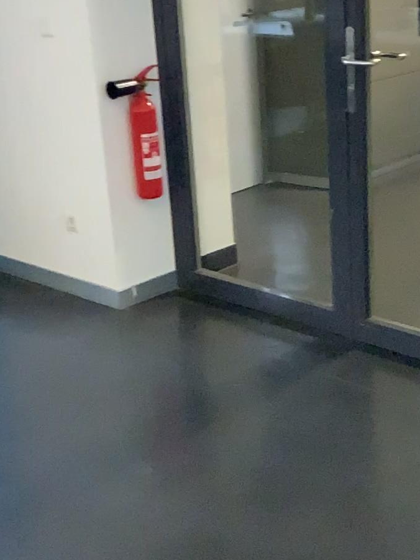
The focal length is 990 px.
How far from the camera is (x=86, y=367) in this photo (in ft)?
11.7

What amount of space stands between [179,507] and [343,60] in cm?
159

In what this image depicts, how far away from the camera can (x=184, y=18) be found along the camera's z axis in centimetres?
398

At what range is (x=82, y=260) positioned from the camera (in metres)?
4.19

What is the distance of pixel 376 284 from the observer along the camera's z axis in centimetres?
405

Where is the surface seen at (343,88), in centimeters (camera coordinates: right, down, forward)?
(45, -65, 335)

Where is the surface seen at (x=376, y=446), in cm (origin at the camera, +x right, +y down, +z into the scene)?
(49, 49, 289)

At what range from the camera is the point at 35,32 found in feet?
13.2

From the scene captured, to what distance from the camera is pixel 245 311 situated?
12.8 feet

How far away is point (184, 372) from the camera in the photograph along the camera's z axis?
11.4ft

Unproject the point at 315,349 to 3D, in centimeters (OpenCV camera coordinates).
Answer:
(38, 25, 358)

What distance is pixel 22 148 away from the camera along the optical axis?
14.2ft

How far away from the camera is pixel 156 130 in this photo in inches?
158
